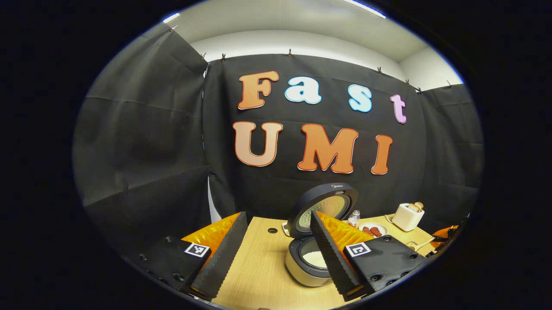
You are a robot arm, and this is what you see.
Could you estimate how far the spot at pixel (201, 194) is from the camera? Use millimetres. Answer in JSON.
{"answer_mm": 808}

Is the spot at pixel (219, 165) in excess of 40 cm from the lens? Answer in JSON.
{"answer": true}

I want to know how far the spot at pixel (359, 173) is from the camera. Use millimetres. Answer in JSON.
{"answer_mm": 776}

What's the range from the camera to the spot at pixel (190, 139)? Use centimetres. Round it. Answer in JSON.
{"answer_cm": 74}

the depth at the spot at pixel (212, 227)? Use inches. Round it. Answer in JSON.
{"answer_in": 4}

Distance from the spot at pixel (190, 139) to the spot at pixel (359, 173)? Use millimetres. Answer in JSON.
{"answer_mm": 1113}

